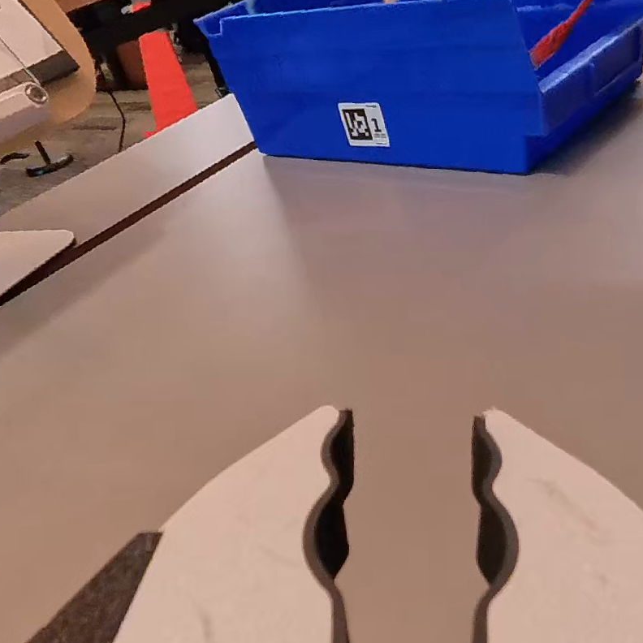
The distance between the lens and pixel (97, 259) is 52.4 centimeters.
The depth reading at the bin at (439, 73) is 45.1 centimeters.
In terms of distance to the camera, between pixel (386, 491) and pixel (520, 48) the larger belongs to pixel (520, 48).
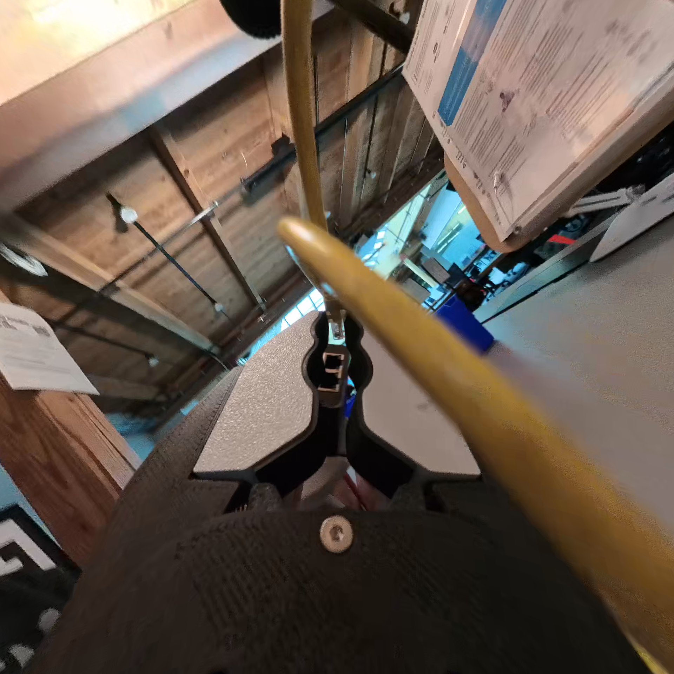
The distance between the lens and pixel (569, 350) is 26.2 centimeters.
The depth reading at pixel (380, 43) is 347.5 centimeters.
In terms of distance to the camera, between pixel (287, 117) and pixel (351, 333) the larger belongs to pixel (287, 117).
